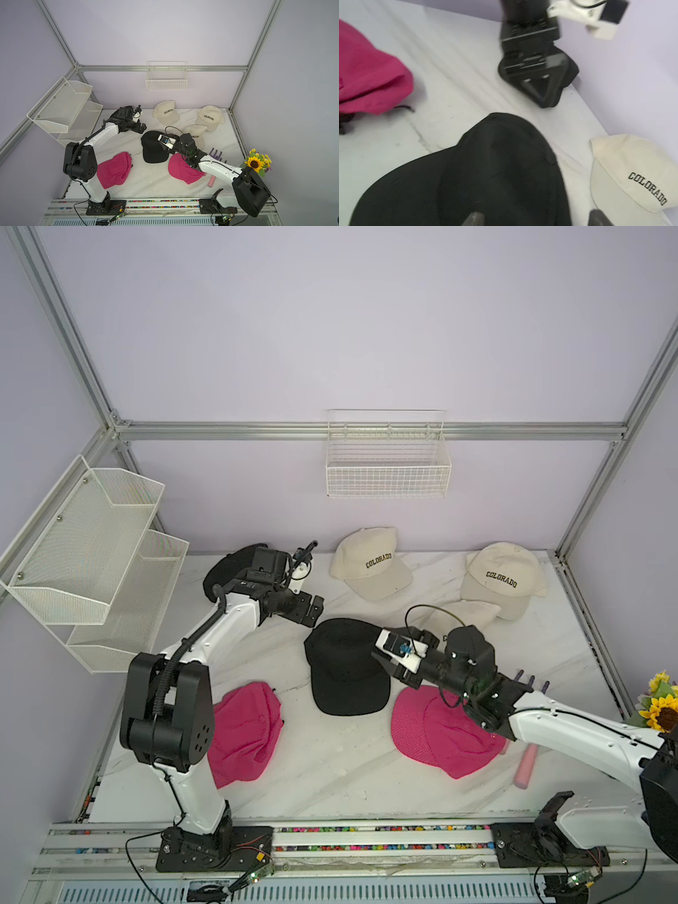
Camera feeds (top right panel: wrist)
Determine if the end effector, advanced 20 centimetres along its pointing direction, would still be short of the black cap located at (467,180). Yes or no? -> no
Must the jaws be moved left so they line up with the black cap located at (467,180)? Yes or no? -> yes
